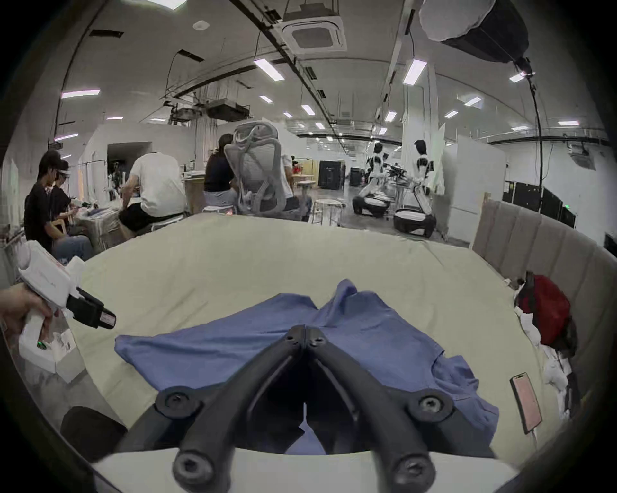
| the point at (402, 210) depth (cm) | 278.2 |
| the point at (164, 216) z distance from camera (cm) | 117.6 |
| Distance (the point at (263, 136), the point at (270, 91)) (cm) | 666.0 |
| the point at (270, 91) depth estimate (cm) | 517.7 |
| the point at (420, 343) distance to camera (cm) | 28.9 |
| depth difference (the point at (263, 136) farther than the point at (424, 274)) (cm) | 47.1 |
